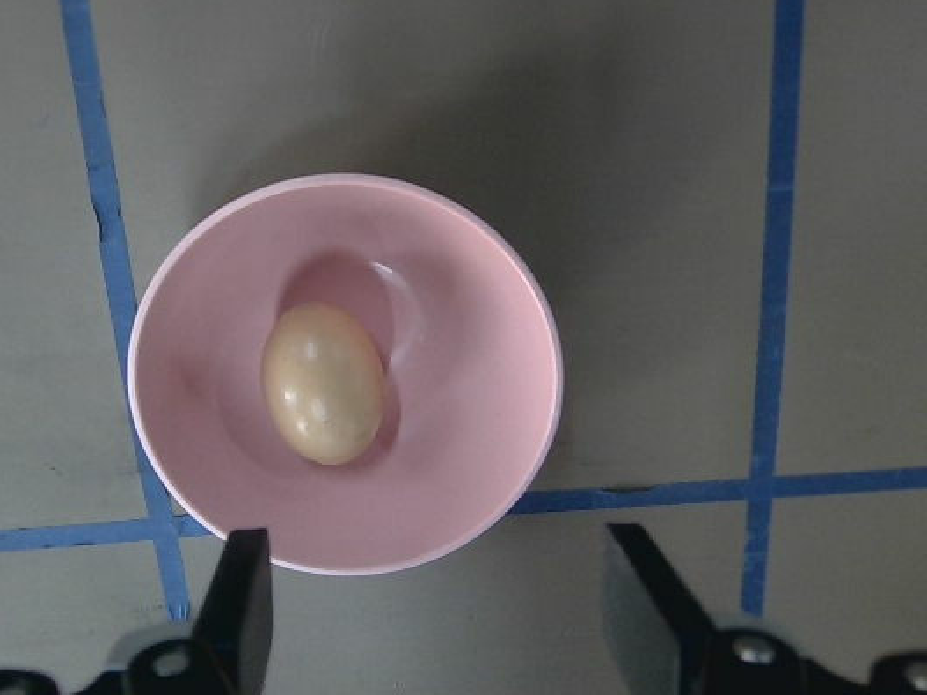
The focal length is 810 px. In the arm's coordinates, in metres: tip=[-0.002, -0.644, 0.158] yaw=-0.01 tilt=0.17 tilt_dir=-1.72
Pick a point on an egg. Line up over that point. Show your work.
Egg: at (322, 370)
Where the gripper would land: (411, 327)
Offset right in the image ~ -0.031 m
Offset up in the image ~ -0.006 m
Image right, in the arm's axes = (cos(yaw), sin(yaw)) = (cos(-0.01), sin(-0.01)) = (1.000, -0.010)
Image up, in the arm's axes = (-sin(yaw), cos(yaw)) = (0.010, 1.000)
Move = offset right * image right + offset up * image up = -0.031 * (1.000, -0.010) + (-0.006) * (0.010, 1.000) = (-0.031, -0.006) m
Goal = tip + move = (-0.002, -0.644) + (-0.031, -0.006) = (-0.033, -0.650) m
Distance to move = sqrt((-0.031)**2 + (-0.006)**2) = 0.032 m
Lined up before the move (within 0.02 m)? 0.032 >= 0.02, so no
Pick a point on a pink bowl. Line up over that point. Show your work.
Pink bowl: at (456, 315)
Where the gripper would land: (411, 327)
Offset right in the image ~ 0.016 m
Offset up in the image ~ 0.007 m
Image right, in the arm's axes = (cos(yaw), sin(yaw)) = (cos(-0.01), sin(-0.01)) = (1.000, -0.010)
Image up, in the arm's axes = (-sin(yaw), cos(yaw)) = (0.010, 1.000)
Move = offset right * image right + offset up * image up = 0.016 * (1.000, -0.010) + 0.007 * (0.010, 1.000) = (0.016, 0.007) m
Goal = tip + move = (-0.002, -0.644) + (0.016, 0.007) = (0.014, -0.637) m
Distance to move = sqrt(0.016**2 + 0.007**2) = 0.017 m
Lined up before the move (within 0.02 m)? 0.017 < 0.02, so yes
